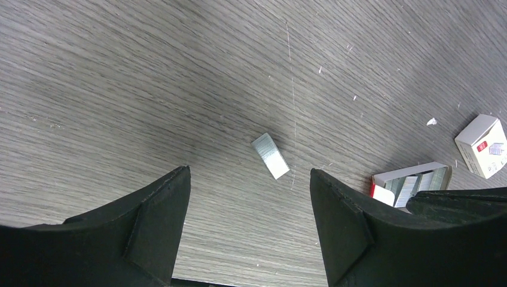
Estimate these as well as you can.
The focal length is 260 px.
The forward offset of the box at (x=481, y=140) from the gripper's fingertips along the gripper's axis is 53 mm.
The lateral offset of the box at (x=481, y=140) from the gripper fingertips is 188 mm to the right.
